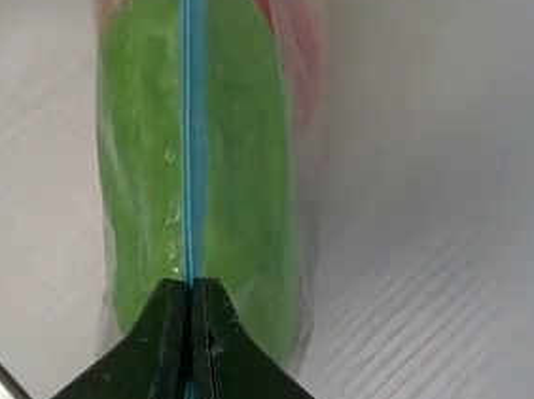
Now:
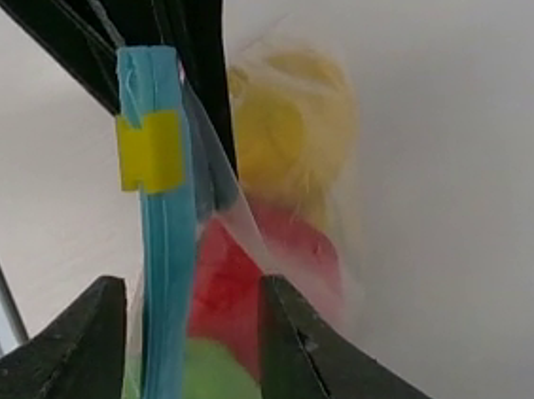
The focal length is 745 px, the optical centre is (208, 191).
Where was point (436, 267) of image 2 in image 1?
[331, 67]
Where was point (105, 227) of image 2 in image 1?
out of view
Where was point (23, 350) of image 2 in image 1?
on the gripper
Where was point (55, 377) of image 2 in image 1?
on the gripper
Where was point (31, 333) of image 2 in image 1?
out of view
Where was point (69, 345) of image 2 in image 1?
on the gripper
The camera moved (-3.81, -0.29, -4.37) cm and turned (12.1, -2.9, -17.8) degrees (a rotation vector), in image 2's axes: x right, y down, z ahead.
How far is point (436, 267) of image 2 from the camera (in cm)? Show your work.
Same point in image 1: (331, 67)
Lens distortion: small
Without the rotation = (331, 67) rotated by (-12.1, 2.9, 17.8) degrees = (377, 272)
Disparity in x = 377 - 436 = -59 px
Pixels from centre = 377 - 208 = 169 px
Depth = (focal length * move right - pixels from centre * move ahead) / disparity = (745 * (-3.81) - 169 * (-4.37)) / (-59) = (-2838.45 - (-738.53)) / (-59) = -2099.92 / (-59) = 35.6 cm
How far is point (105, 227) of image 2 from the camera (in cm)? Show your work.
Same point in image 1: out of view, so can't triangulate
Depth ≈ 38.1 cm
